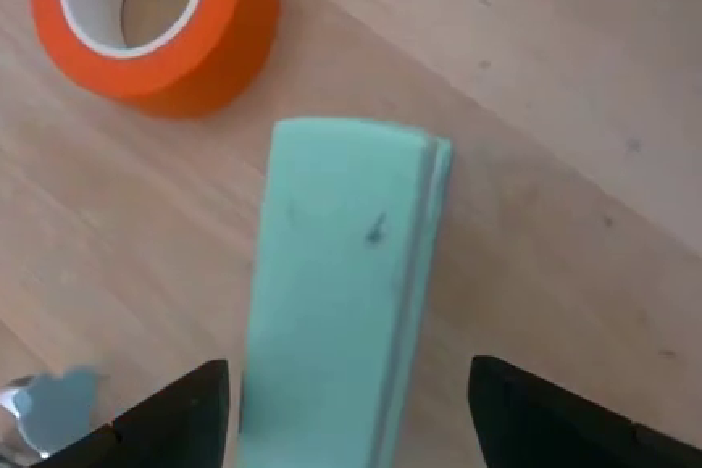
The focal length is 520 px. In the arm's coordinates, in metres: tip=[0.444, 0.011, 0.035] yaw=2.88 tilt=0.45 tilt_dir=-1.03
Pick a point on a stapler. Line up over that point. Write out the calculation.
Stapler: pixel (336, 342)
Where the gripper would land: (347, 377)
Error right in the image ≈ 0.002 m
Error up in the image ≈ 0.010 m
Image right, in the arm's axes = (cos(yaw), sin(yaw)) = (cos(2.88), sin(2.88)) = (-0.966, 0.259)
Image up, in the arm's axes = (-sin(yaw), cos(yaw)) = (-0.259, -0.966)
Move = error right · image right + error up · image up = 0.002 · (-0.966, 0.259) + 0.010 · (-0.259, -0.966) = (-0.005, -0.009) m
Goal = tip + move = (0.444, 0.011) + (-0.005, -0.009) = (0.439, 0.002) m
Distance to move = √((-0.005)² + (-0.009)²) = 0.010 m
Lined up before moving (within 0.02 m)? 0.010 < 0.02, so yes
